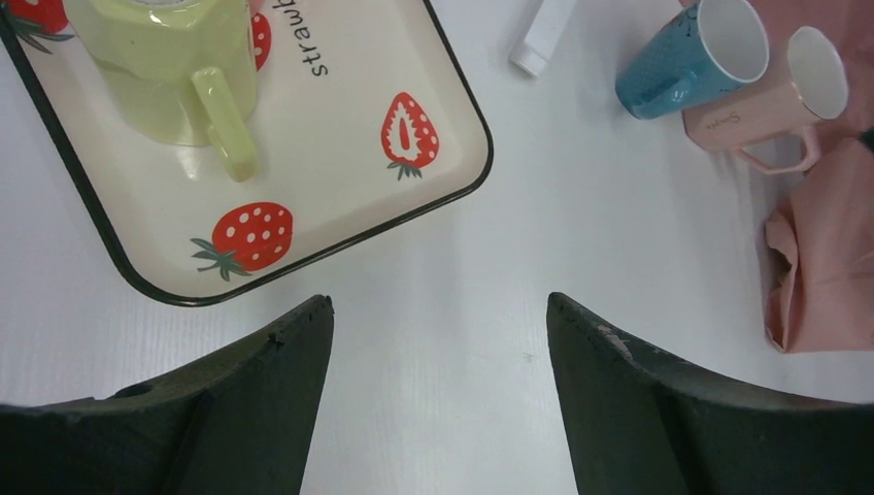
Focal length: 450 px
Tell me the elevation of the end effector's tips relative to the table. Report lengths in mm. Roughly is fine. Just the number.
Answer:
171
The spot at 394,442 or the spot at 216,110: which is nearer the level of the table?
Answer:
spot at 394,442
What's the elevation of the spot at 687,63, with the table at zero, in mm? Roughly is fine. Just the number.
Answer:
85
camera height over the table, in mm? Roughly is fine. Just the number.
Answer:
310
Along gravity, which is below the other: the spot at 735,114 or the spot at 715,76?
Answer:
spot at 735,114
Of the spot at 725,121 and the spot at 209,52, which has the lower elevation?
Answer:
spot at 725,121
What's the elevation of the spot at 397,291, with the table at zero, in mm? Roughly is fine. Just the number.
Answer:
0
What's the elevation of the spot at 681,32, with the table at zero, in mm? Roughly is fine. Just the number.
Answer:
86
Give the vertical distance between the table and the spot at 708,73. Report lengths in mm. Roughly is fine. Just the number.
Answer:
94
